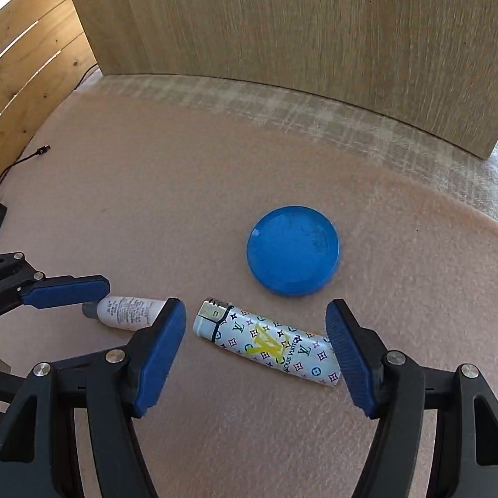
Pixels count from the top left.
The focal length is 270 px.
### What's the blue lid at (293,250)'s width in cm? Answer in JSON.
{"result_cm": 4.9}

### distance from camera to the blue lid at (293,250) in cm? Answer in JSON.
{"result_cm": 14.1}

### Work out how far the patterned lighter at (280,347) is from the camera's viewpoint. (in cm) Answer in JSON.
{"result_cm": 12.3}

